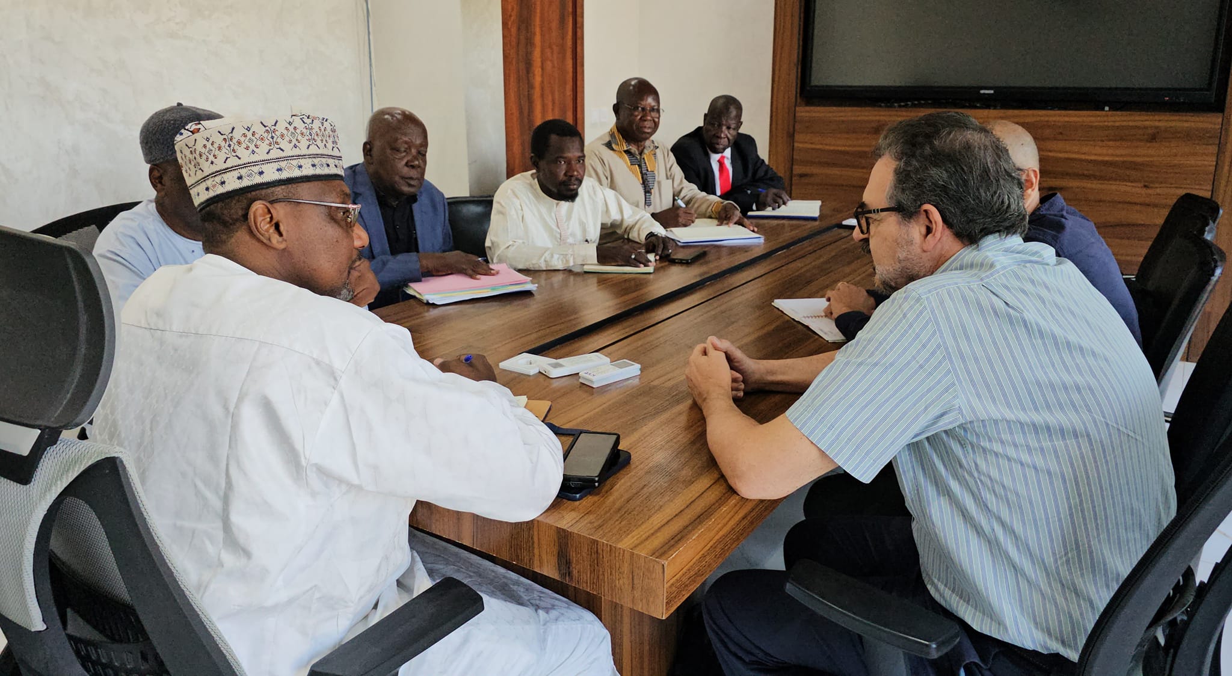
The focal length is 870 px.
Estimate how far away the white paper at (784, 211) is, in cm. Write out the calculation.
Edge pixels: (747, 212), (819, 214)
Real size parallel to the image plane ≈ 33.2 cm
Size in the image = √((819 − 747)² + (214 − 212)²) = 72 px
Distance = focal length × real size ÷ size in the image = 870 × 33.2 ÷ 72 = 401.2 cm
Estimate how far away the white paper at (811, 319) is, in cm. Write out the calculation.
Edge pixels: (775, 299), (842, 342)
Real size parallel to the image plane ≈ 21.0 cm
Size in the image = √((842 − 775)² + (342 − 299)²) = 80 px
Distance = focal length × real size ÷ size in the image = 870 × 21.0 ÷ 80 = 228.4 cm
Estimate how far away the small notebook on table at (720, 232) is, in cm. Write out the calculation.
Edge pixels: (668, 236), (761, 235)
Real size parallel to the image plane ≈ 35.8 cm
Size in the image = √((761 − 668)² + (236 − 235)²) = 93 px
Distance = focal length × real size ÷ size in the image = 870 × 35.8 ÷ 93 = 334.9 cm
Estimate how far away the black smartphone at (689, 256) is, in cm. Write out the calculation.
Edge pixels: (666, 257), (706, 254)
Real size parallel to the image plane ≈ 14.0 cm
Size in the image = √((706 − 666)² + (257 − 254)²) = 40 px
Distance = focal length × real size ÷ size in the image = 870 × 14.0 ÷ 40 = 304.5 cm
